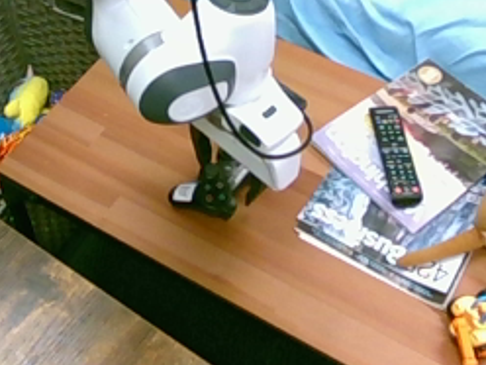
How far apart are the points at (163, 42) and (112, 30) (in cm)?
6.4
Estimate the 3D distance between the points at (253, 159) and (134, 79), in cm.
21.8
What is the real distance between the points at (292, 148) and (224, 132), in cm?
10.1
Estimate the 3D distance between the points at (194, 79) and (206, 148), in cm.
28.6
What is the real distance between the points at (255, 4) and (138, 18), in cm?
12.9
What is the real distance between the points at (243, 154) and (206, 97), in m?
0.186
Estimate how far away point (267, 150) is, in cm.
92.9
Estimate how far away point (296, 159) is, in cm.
95.8
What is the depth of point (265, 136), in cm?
91.1
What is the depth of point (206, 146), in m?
1.082
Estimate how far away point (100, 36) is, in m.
0.874
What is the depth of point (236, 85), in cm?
85.3
